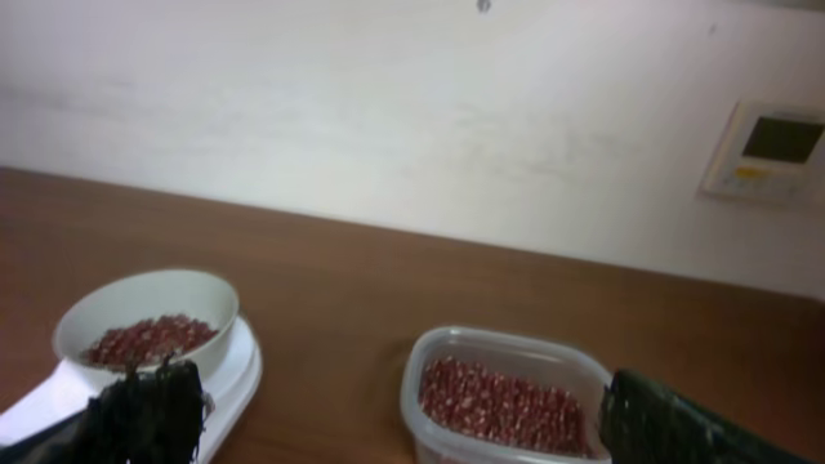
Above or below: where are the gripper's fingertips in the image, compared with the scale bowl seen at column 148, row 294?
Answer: below
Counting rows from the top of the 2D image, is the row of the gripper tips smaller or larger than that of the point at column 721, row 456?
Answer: smaller
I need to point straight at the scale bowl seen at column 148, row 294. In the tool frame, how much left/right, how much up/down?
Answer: left by 22.7 cm, down by 12.8 cm
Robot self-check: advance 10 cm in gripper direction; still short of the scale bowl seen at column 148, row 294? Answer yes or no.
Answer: yes
